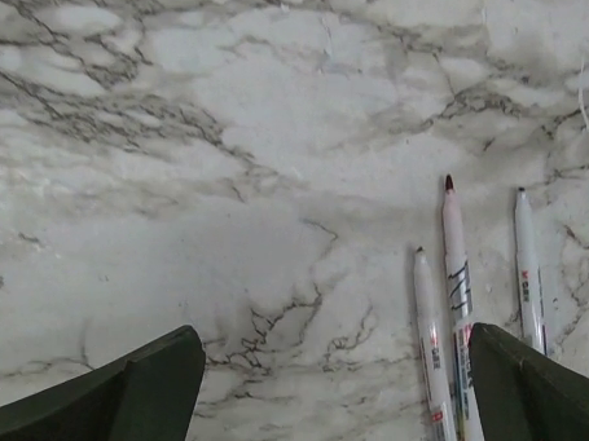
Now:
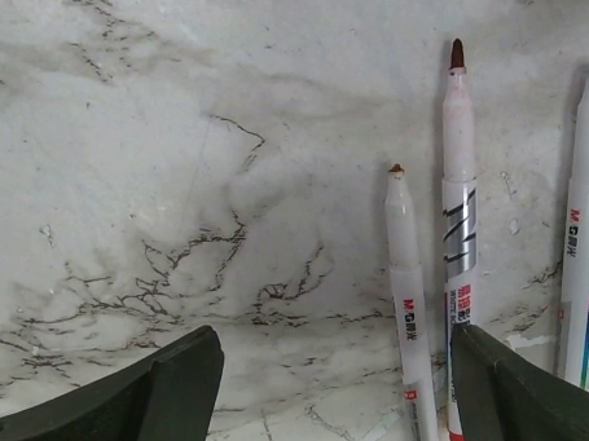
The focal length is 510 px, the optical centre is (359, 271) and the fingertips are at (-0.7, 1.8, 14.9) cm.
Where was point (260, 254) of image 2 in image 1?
[331, 315]
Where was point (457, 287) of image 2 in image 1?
[463, 326]
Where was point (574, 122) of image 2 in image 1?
[514, 220]
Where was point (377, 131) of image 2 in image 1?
[405, 228]
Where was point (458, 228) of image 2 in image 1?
[459, 286]
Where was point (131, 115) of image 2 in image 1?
[255, 222]
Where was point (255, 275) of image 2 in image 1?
[326, 332]
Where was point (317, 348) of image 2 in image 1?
[367, 388]
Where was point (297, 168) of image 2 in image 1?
[357, 253]
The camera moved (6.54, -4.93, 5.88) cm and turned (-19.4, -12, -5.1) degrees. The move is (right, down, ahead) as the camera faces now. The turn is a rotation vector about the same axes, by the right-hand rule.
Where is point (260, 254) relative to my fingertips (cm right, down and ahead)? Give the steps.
Same point in image 1: (331, 315)
Lens distortion: small
With the camera's turn undone = (331, 315) rotated by (19.4, 12, 5.1) degrees = (444, 141)
Shift in x = 444 - 260 = 184 px
Pixels from centre = 444 - 359 = 85 px
Depth = (focal length × move right - pixels from centre × move ahead) / shift = (510 × 6.54 - 85 × 5.88) / 184 = (3335.4 - 499.8) / 184 = 2835.6 / 184 = 15.4 cm
Right of the camera = (x - centre x) × depth / focal length = (260 - 359) × 15.4 / 510 = -3.0 cm
Down from the camera = (y - centre y) × depth / focal length = (254 - 271) × 15.4 / 510 = -0.5 cm
From the fingertips = (right, down, depth) - fingertips = (-3.0, -0.5, 15.4) - (-0.7, 1.8, 14.9) = (-2.3, -2.3, 0.5) cm
Between the fingers? no
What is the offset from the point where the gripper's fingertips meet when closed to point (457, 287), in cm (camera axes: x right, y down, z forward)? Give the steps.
Same point in image 1: (463, 326)
Lens distortion: small
With the camera's turn undone = (463, 326) rotated by (19.4, 12, 5.1) degrees = (587, 163)
Shift in x = 587 - 457 = 130 px
Pixels from centre = 587 - 359 = 228 px
Depth = (focal length × move right - pixels from centre × move ahead) / shift = (510 × 6.54 - 228 × 5.88) / 130 = (3335.4 - 1340.64) / 130 = 1994.76 / 130 = 15.3 cm
Right of the camera = (x - centre x) × depth / focal length = (457 - 359) × 15.3 / 510 = 2.9 cm
Down from the camera = (y - centre y) × depth / focal length = (287 - 271) × 15.3 / 510 = 0.5 cm
From the fingertips = (right, down, depth) - fingertips = (2.9, 0.5, 15.3) - (-0.7, 1.8, 14.9) = (3.6, -1.3, 0.4) cm
Between the fingers? maybe
